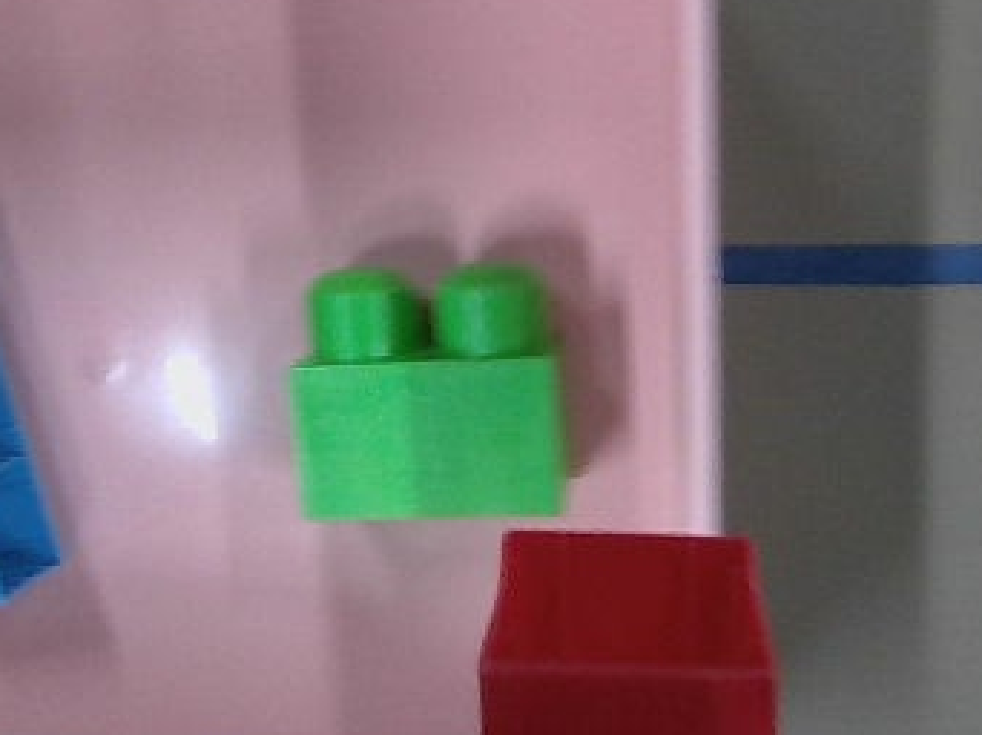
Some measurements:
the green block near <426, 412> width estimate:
6 cm
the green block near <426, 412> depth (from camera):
30 cm
